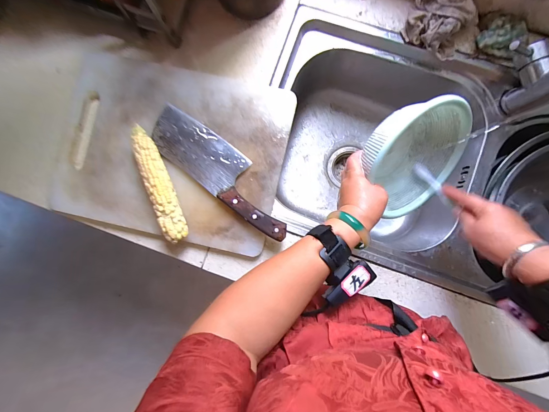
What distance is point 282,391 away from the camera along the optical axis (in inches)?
6.23

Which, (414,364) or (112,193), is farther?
(112,193)

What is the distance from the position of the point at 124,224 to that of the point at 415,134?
0.52 metres

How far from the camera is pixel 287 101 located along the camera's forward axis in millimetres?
457

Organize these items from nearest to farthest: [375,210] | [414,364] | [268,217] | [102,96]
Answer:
[414,364] → [375,210] → [268,217] → [102,96]

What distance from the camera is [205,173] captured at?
1.426ft

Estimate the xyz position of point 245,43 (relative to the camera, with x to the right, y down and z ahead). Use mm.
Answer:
(-55, -301, 477)

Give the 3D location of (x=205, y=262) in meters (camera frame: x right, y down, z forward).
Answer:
(-0.123, 0.101, 0.455)

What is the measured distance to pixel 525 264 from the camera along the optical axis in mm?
293

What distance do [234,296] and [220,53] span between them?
0.43 meters

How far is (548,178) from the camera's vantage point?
19.82 inches

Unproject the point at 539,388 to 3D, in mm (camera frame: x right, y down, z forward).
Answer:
(453, 313, 450)

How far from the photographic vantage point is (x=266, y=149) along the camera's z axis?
17.50 inches

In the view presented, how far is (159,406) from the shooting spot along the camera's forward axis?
6.53 inches

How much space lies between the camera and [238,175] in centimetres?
43.9

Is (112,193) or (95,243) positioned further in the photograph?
(95,243)

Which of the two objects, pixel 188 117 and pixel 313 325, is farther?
pixel 188 117

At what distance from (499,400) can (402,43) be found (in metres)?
0.52

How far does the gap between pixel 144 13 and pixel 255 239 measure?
17.07 inches

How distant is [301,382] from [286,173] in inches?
20.06

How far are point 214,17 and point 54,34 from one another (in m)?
0.31

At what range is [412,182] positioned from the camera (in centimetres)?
45.2

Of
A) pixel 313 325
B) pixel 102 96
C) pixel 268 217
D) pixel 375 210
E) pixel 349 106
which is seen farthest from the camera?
pixel 349 106
